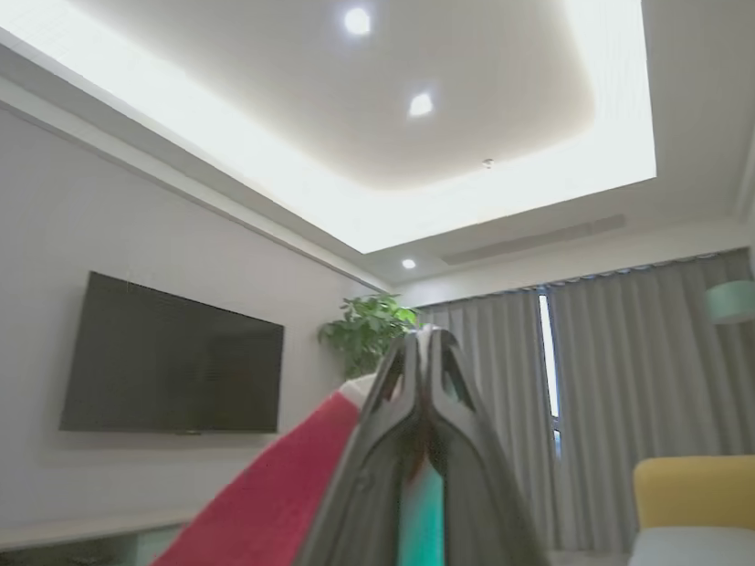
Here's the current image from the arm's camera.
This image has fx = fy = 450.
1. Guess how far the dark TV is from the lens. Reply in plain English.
Roughly 2.32 m.
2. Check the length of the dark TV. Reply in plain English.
I make the dark TV about 1.13 m.
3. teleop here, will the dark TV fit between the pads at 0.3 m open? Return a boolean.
false
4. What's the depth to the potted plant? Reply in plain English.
About 3.38 m.
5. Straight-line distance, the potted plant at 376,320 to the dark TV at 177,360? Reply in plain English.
Looks like 1.42 m.
